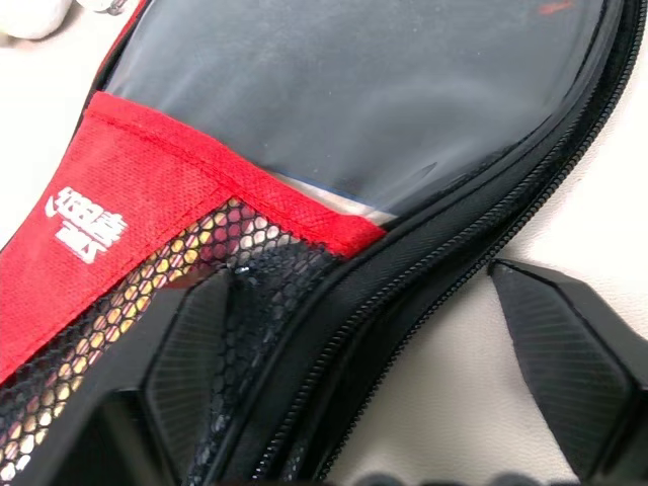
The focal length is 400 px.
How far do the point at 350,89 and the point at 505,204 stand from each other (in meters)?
0.05

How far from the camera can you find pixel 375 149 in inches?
4.19

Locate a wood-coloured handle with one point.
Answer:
(153,289)

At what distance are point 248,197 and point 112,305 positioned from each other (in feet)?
0.15

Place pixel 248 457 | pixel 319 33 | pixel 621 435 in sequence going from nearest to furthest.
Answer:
pixel 621 435 → pixel 248 457 → pixel 319 33

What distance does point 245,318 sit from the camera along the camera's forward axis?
9.5 cm

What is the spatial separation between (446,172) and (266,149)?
4.9cm

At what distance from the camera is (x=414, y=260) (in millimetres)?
90

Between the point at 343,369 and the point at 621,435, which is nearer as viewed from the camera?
the point at 621,435

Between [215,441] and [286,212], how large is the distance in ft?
0.18

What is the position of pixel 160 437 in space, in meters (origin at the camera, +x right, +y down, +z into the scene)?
(-0.025, 0.030, 0.062)

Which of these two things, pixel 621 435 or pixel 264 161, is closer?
pixel 621 435

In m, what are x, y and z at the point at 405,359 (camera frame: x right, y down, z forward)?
(0.021, 0.029, 0.098)

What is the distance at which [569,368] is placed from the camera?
0.236 feet

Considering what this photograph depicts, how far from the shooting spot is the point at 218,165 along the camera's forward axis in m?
0.12

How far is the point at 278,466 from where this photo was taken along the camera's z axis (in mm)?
85

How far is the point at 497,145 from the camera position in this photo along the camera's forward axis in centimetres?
10.1

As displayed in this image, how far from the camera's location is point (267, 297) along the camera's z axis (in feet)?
0.31
